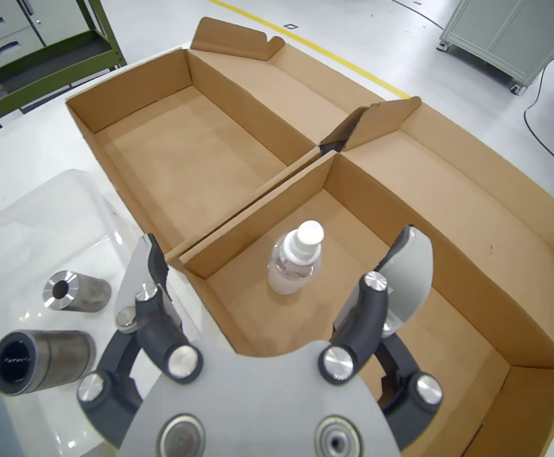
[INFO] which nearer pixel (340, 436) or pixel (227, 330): Pixel (340, 436).
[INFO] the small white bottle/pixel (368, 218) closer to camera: The small white bottle.
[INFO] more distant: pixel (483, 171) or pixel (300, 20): Pixel (300, 20).
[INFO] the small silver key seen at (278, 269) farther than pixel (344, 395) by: Small silver key not found.
